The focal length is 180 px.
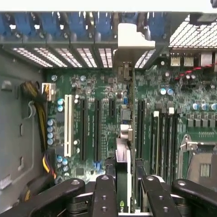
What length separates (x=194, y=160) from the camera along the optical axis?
9.87 inches

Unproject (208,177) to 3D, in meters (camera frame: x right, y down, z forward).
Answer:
(0.144, 0.100, 0.251)

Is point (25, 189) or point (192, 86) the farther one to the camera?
point (192, 86)

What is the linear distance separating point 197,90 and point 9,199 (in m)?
0.268

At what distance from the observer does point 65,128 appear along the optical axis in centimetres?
24.6

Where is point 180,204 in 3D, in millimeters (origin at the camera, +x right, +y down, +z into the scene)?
(38, 52, 93)

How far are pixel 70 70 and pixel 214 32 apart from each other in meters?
0.182

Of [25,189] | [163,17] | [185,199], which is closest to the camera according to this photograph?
[185,199]

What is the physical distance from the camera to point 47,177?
20.6 cm

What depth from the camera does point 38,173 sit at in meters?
0.247

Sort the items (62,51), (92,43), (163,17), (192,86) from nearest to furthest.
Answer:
(163,17) → (92,43) → (62,51) → (192,86)

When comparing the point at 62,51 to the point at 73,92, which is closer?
the point at 62,51

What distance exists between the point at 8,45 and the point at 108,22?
90mm

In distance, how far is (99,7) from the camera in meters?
0.106

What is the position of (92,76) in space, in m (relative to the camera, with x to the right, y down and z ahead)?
(-0.022, -0.046, 0.257)

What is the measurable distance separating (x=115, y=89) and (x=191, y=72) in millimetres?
110

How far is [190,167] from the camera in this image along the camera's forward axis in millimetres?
251

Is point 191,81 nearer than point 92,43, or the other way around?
point 92,43

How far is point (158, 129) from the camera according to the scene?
9.91 inches

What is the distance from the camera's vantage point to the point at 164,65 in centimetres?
25.0

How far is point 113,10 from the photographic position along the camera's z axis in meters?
0.106

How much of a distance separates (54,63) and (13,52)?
59mm
